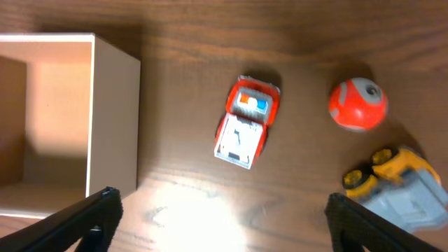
- left/right shift for the toy vehicle at pixel (246, 122): 0.024 m to the right
- gripper approach distance the toy vehicle at pixel (246, 122): 0.138 m
